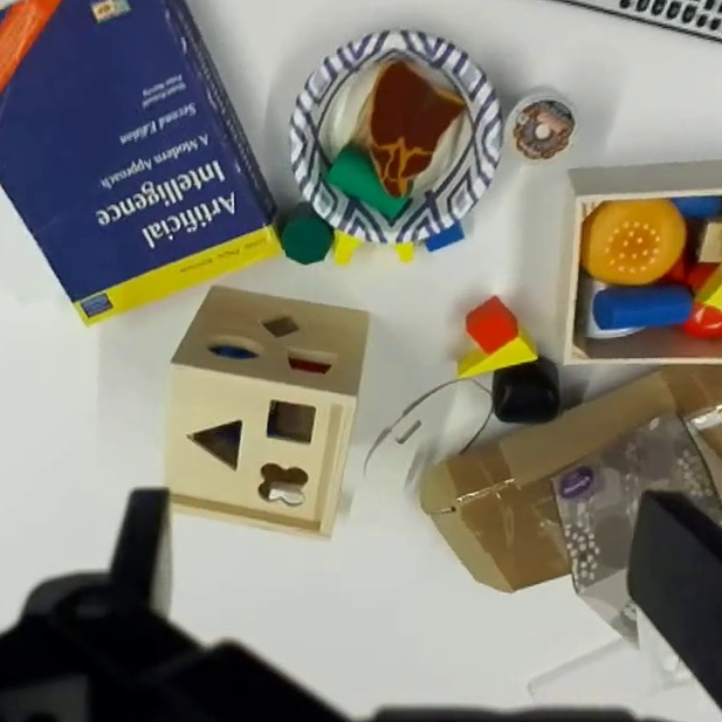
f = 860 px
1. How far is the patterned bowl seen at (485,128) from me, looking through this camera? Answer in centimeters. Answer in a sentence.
Along the camera's viewing axis, the patterned bowl seen at (485,128) is 59.8 cm out.
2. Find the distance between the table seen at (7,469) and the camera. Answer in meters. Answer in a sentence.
The table seen at (7,469) appears at a camera distance of 0.899 m.
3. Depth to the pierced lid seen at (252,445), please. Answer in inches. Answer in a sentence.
Along the camera's viewing axis, the pierced lid seen at (252,445) is 26.3 in out.
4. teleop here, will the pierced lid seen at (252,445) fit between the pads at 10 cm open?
no
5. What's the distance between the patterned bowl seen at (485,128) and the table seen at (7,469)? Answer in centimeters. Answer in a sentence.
Between the patterned bowl seen at (485,128) and the table seen at (7,469), the distance is 57.0 cm.
